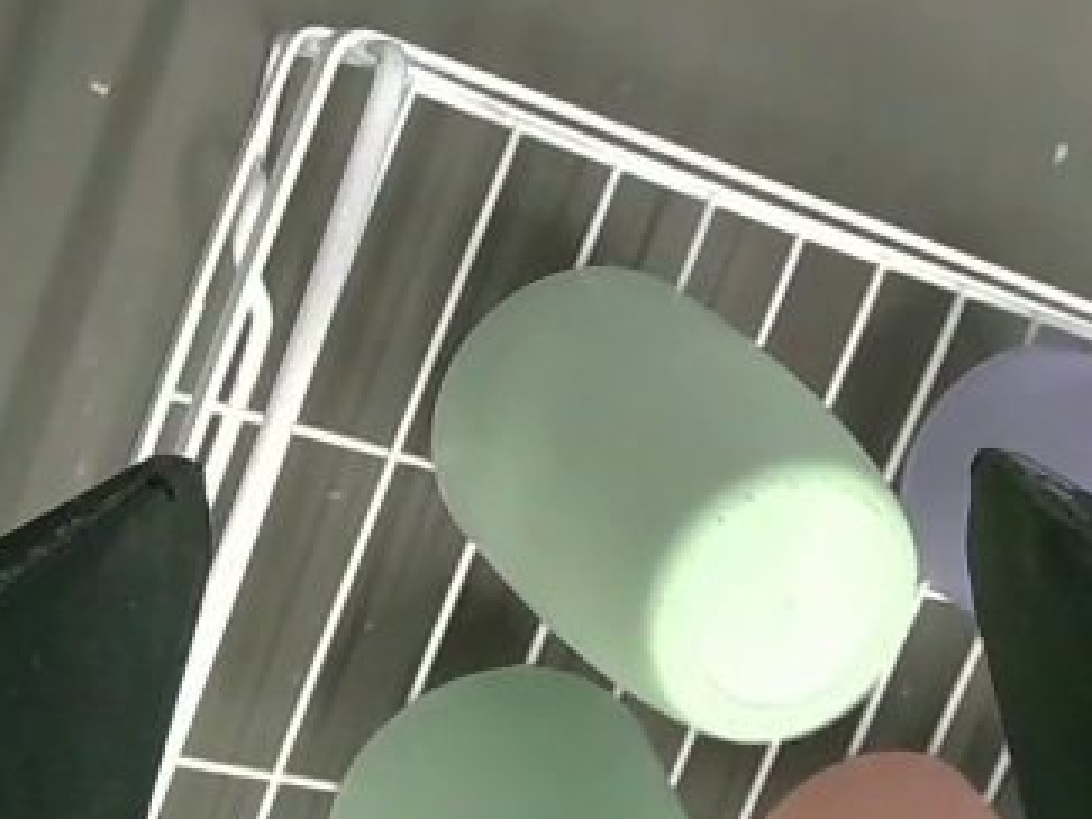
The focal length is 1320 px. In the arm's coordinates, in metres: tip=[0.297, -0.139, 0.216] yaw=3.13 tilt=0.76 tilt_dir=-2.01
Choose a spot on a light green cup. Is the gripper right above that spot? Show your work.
Light green cup: at (648, 480)
Going straight down, the gripper lands at: (304, 248)
Gap right in the image ≈ 0.036 m
Gap up in the image ≈ -0.024 m
Image right, in the arm's axes = (cos(yaw), sin(yaw)) = (cos(3.13), sin(3.13)) = (-1.000, 0.012)
Image up, in the arm's axes = (-sin(yaw), cos(yaw)) = (-0.012, -1.000)
Move = gap right · image right + gap up · image up = 0.036 · (-1.000, 0.012) + (-0.024) · (-0.012, -1.000) = (-0.036, 0.024) m
Target = tip + move = (0.297, -0.139) + (-0.036, 0.024) = (0.261, -0.115) m
Length of the move = √((-0.036)² + 0.024²) = 0.043 m
Lined up (within 0.02 m)? 0.043 ≥ 0.02, so no
